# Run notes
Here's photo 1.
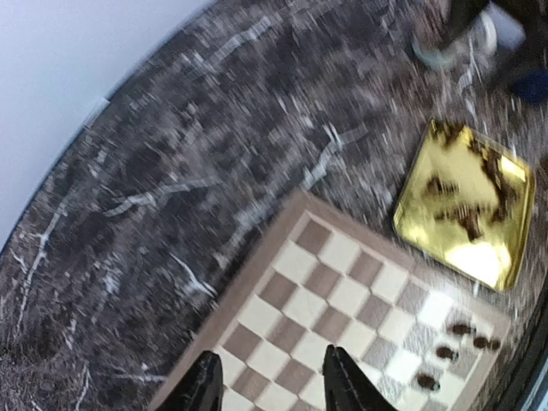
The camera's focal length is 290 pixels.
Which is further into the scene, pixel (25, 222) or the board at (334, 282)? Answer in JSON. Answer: {"answer": "pixel (25, 222)"}
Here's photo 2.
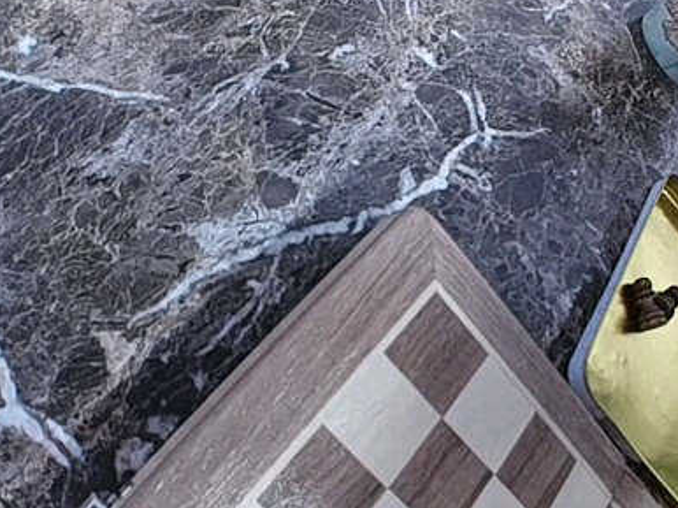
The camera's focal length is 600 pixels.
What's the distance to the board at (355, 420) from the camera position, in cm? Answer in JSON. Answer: {"answer_cm": 17.8}
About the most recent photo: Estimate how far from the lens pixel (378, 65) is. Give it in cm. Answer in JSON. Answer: {"answer_cm": 27.2}
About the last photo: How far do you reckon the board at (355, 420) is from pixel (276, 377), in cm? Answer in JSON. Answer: {"answer_cm": 2.9}
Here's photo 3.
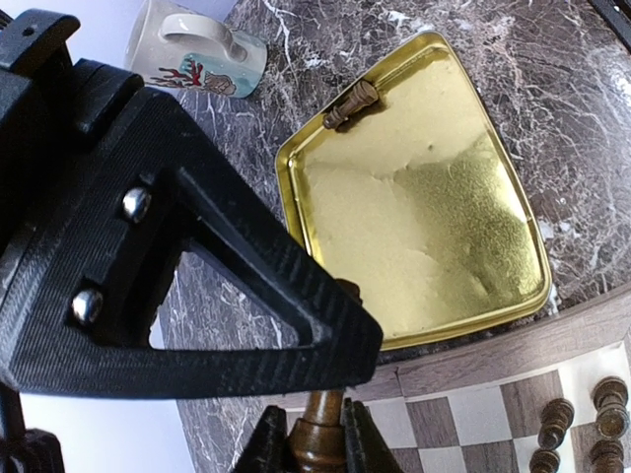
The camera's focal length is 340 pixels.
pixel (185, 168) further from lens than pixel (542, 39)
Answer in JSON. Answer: {"answer": false}
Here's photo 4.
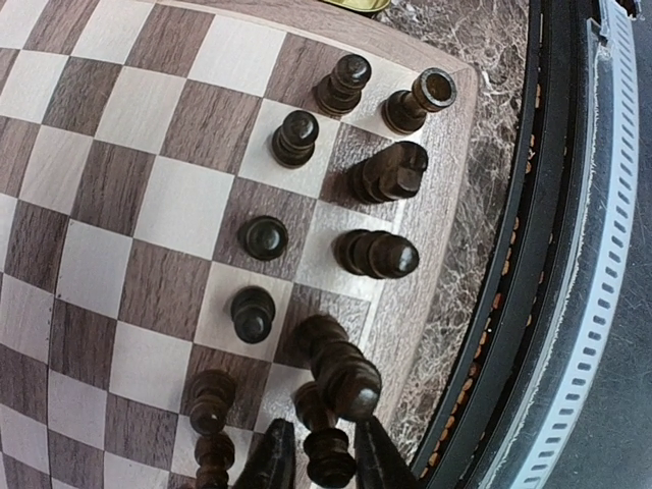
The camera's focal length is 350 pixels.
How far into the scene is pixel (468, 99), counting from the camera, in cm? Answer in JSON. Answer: {"answer_cm": 13.2}
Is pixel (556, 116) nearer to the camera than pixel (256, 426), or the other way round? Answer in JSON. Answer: {"answer": "pixel (256, 426)"}
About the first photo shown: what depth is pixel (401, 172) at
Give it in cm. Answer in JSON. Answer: {"answer_cm": 32.1}
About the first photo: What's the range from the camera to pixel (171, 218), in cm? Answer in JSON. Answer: {"answer_cm": 34.4}
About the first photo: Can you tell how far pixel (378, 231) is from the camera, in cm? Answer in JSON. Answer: {"answer_cm": 30.3}
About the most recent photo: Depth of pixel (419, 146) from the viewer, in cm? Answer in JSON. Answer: {"answer_cm": 9.1}
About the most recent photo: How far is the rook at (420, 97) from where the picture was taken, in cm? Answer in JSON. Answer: {"answer_cm": 10.0}
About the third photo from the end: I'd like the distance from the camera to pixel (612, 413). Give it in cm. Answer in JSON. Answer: {"answer_cm": 26.1}
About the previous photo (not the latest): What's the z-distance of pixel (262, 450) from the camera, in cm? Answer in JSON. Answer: {"answer_cm": 6.5}
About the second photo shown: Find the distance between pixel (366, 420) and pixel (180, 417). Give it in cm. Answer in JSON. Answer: {"answer_cm": 6.2}
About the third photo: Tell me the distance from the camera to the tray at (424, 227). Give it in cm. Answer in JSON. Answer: {"answer_cm": 19.4}
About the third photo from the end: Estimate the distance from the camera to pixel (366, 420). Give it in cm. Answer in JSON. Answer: {"answer_cm": 18.0}
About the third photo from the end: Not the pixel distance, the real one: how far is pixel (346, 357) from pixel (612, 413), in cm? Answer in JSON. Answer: {"answer_cm": 15.7}
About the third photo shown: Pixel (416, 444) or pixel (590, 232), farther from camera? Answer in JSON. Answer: {"answer": "pixel (416, 444)"}
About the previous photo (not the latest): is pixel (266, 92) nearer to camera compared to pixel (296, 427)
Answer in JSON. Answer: {"answer": false}
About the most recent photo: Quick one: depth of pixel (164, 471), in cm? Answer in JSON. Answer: {"answer_cm": 11.5}
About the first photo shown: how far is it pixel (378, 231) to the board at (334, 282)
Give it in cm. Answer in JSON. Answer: {"answer_cm": 8.3}
